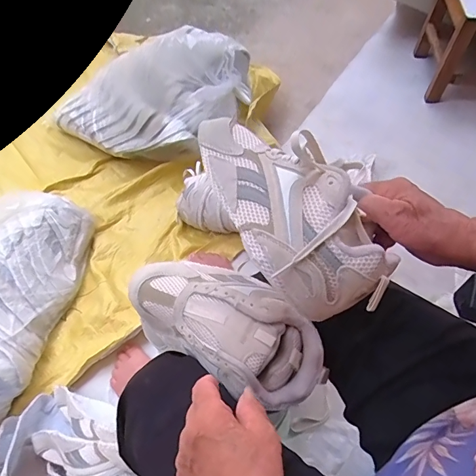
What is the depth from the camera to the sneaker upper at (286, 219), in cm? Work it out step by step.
Edge pixels: (217, 118), (322, 321)
Actual size across the line of sight ≈ 20.0 cm
Apparent size = sqrt((322 - 217)^2 + (321 - 118)^2) = 229 px
Focal length ≈ 400 px
Depth = focal length * actual size / apparent size = 400 * 20.0 / 229 = 34.9 cm
